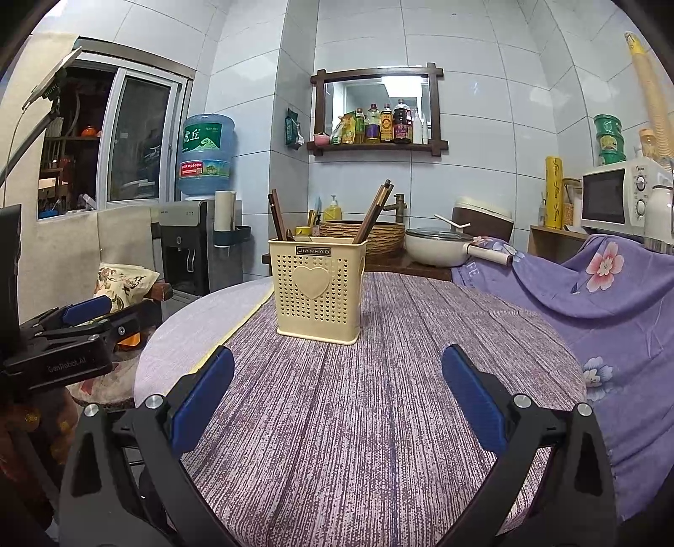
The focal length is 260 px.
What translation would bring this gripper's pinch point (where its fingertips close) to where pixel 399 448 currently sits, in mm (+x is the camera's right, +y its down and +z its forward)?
(56, 125, 61)

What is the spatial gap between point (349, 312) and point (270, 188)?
93.2 centimetres

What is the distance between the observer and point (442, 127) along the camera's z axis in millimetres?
1154

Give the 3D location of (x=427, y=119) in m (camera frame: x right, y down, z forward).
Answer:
(0.490, -0.820, 1.166)

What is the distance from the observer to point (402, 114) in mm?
1111

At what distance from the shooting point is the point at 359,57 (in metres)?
1.18

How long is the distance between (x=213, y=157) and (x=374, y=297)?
924 millimetres

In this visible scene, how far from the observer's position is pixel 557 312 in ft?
1.75

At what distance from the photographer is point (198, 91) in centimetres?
106.3

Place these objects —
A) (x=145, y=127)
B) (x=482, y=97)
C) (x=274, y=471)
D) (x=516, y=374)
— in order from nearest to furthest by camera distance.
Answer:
(x=274, y=471), (x=516, y=374), (x=145, y=127), (x=482, y=97)

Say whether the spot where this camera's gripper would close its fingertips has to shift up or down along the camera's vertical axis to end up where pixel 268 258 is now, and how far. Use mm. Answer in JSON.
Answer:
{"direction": "up", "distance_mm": 93}

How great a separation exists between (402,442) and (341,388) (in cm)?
10.4

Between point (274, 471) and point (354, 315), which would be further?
point (354, 315)

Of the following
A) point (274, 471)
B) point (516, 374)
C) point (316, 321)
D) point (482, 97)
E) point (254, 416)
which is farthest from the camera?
point (482, 97)

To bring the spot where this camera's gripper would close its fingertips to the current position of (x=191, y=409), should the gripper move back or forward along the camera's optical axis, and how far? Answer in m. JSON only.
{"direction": "back", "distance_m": 0.063}

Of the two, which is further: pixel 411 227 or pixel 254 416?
pixel 411 227

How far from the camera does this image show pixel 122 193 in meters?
0.87

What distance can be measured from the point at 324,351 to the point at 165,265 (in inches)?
42.71

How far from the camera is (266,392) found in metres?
0.27

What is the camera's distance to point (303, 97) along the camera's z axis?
124.7cm

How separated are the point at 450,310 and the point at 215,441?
48.8 centimetres

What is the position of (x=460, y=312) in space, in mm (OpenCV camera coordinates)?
(262, 86, 504)

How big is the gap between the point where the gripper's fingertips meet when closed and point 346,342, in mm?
271

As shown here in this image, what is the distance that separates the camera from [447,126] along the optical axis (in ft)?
3.75

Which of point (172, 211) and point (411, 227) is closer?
point (172, 211)

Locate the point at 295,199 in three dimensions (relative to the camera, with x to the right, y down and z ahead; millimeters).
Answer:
(-225, -387, 1349)

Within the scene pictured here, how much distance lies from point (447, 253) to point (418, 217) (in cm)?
48.4
